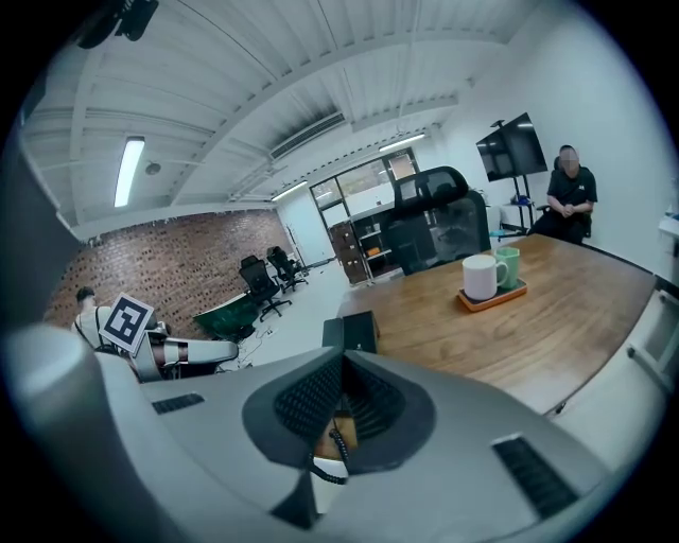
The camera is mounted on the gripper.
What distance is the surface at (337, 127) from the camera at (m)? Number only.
1.982
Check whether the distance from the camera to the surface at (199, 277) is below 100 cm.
No.
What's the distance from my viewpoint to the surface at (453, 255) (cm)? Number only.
61.3
